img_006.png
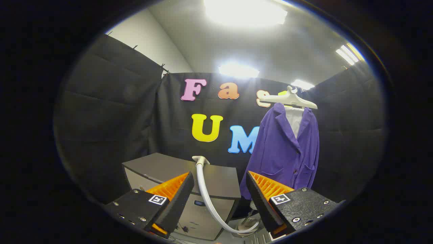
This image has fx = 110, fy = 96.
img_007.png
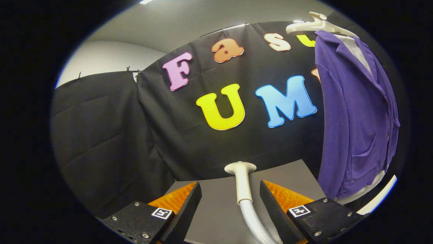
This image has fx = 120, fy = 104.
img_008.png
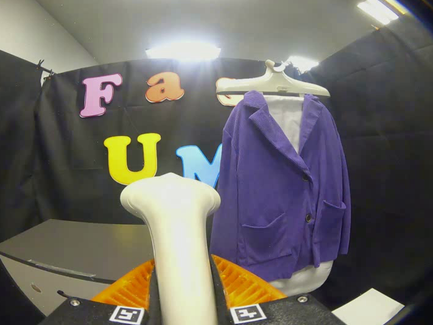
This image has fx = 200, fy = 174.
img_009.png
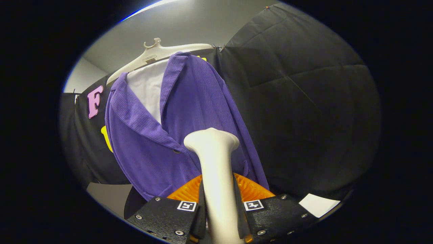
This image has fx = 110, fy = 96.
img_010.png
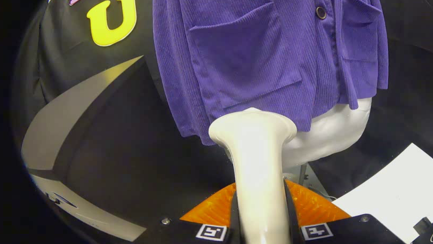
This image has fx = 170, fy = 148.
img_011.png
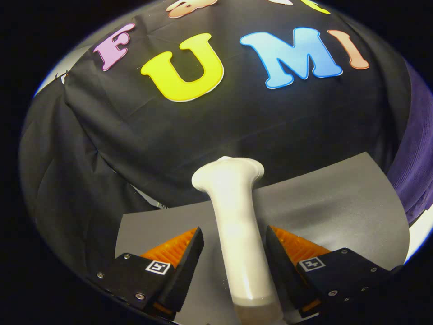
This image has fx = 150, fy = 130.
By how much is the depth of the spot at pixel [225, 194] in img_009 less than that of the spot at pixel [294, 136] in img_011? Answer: 19.0 in
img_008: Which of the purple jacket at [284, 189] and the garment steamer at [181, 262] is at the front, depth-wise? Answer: the garment steamer
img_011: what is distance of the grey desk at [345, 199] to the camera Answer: approximately 4.6 in
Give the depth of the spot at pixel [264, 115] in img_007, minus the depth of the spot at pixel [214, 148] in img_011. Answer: 4.4 in
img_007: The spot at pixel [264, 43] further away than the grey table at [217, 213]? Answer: yes
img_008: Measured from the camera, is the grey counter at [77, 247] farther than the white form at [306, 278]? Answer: no
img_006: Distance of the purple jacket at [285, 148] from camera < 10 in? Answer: no
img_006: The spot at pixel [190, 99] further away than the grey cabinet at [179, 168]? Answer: yes
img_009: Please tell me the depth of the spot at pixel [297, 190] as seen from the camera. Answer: approximately 19.4 in
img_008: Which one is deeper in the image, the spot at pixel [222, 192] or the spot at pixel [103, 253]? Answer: the spot at pixel [222, 192]
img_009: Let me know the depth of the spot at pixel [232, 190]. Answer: approximately 3.7 in
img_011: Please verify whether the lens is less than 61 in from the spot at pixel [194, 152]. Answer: yes
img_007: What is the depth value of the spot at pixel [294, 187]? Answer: approximately 8.5 in
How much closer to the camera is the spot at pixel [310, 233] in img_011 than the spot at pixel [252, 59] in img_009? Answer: 20.9 in
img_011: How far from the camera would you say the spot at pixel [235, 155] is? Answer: approximately 25.9 in
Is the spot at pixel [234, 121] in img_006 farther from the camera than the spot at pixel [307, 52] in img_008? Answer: no
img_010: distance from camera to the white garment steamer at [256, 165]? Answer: approximately 4.8 in
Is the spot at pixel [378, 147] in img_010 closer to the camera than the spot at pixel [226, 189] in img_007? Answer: no
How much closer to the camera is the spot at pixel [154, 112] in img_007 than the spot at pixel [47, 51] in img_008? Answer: 13.2 in
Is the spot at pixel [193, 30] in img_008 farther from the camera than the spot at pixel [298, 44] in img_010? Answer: yes
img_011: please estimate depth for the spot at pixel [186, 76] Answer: approximately 18.6 in
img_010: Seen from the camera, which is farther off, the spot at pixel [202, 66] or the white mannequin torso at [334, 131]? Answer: the white mannequin torso at [334, 131]
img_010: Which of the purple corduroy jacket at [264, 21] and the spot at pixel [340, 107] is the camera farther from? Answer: the spot at pixel [340, 107]
